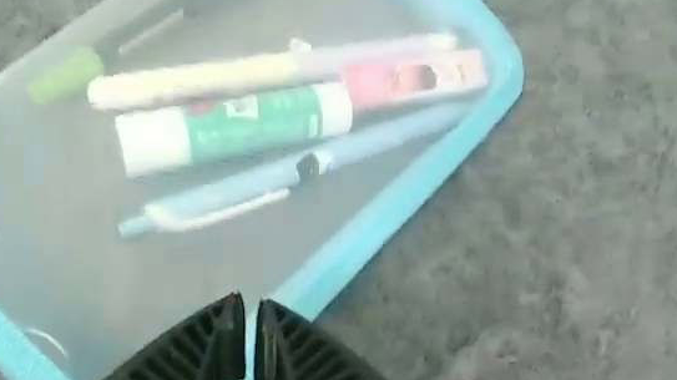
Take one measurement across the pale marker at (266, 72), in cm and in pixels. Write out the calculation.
Physical size ≈ 15.0 cm
Edge pixels: (87, 97), (454, 47)
Apparent size = √((454 − 87)² + (97 − 47)²) = 370 px
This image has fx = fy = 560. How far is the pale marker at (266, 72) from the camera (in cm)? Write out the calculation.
Depth = focal length × physical size / apparent size = 560 × 15.0 / 370 = 22.7 cm
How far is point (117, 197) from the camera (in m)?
0.201
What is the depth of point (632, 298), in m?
0.229
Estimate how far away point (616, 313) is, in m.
0.226
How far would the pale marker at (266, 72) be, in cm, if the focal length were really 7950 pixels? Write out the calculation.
Depth = focal length × physical size / apparent size = 7950 × 15.0 / 370 = 322.3 cm
